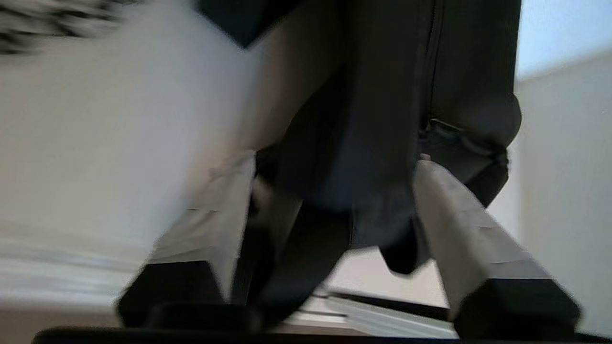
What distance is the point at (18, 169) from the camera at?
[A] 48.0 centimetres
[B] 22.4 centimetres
[A]
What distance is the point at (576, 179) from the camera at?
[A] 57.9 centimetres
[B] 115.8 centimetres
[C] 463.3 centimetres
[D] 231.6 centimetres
[A]
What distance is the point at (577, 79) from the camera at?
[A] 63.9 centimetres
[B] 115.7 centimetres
[A]
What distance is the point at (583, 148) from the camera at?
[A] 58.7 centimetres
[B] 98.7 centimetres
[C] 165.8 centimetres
[A]
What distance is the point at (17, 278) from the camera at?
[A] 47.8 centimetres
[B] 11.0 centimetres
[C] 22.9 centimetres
[A]
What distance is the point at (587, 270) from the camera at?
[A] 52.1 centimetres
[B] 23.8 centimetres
[A]
